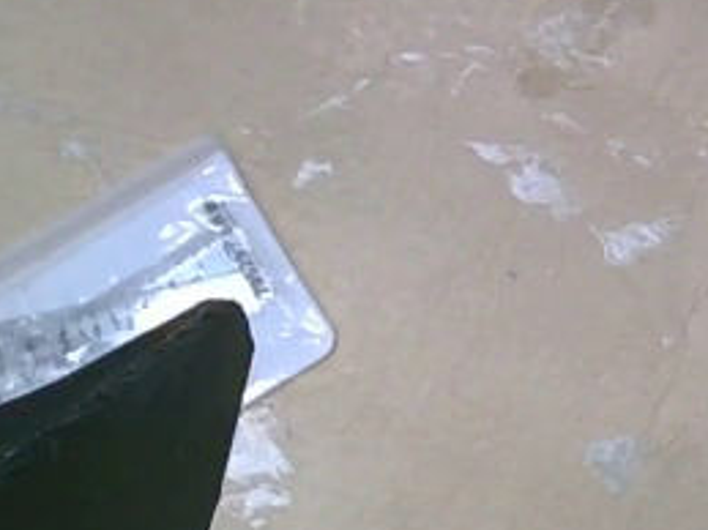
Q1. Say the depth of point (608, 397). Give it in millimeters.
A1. 335 millimeters

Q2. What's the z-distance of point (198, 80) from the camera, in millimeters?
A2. 366 millimeters

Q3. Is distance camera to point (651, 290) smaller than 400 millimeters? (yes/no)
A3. Yes

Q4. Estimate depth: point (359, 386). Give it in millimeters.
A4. 345 millimeters

